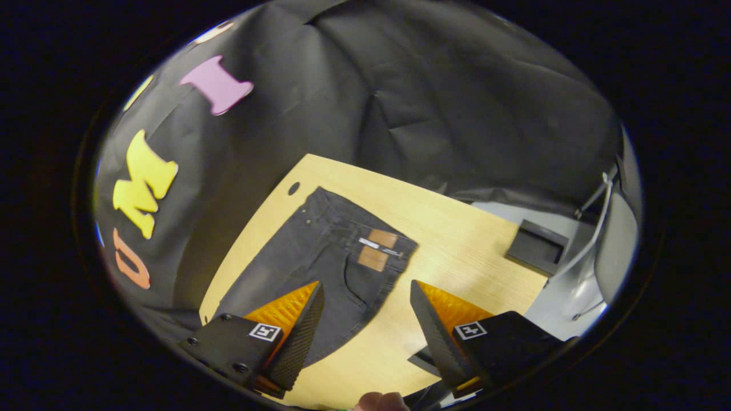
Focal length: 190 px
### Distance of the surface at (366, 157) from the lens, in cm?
about 95.9 cm

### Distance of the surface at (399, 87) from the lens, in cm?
about 63.7 cm

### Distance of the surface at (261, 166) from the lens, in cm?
about 63.0 cm

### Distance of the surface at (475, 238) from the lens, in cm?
about 22.1 cm

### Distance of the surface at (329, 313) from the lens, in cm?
about 25.3 cm

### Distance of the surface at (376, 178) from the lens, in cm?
about 39.2 cm

